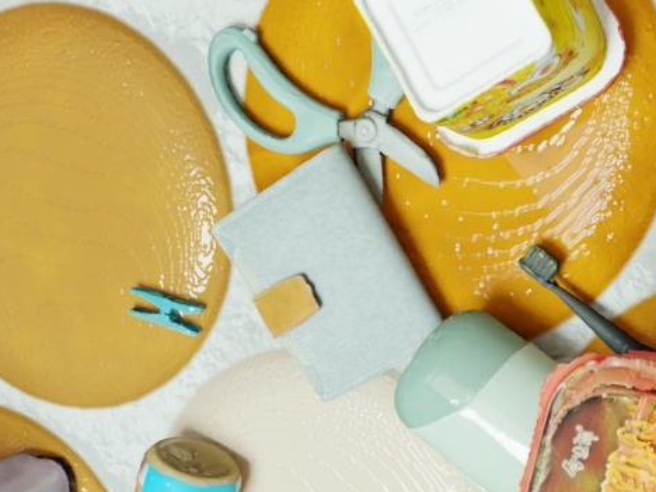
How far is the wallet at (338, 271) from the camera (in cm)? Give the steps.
Edges: (281, 178), (398, 371)
Physical size: about 13.5 cm
Size in the image = sqrt((398 - 281)^2 + (371 - 178)^2) = 226 px
Focal length: about 1290 px
Distance from the camera = focal length * physical size / size in the image = 1290 * 13.5 / 226 = 77.1 cm
